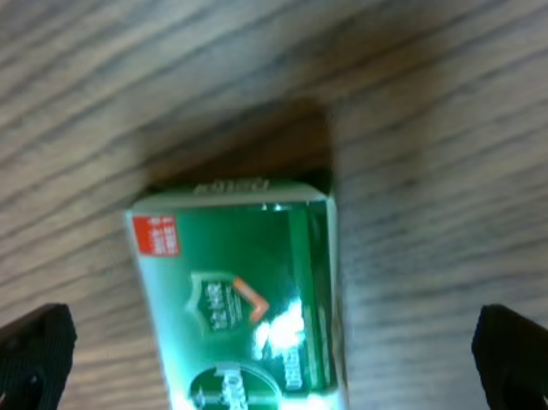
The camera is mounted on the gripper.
Operator: Tell me how the hand must move, in its own frame, to be at the green packet @ x=235, y=236. I need it in centimetres. Just the number. Use signs: + is right and up and forward.
Robot: [-0.8, 1.3, 1.8]
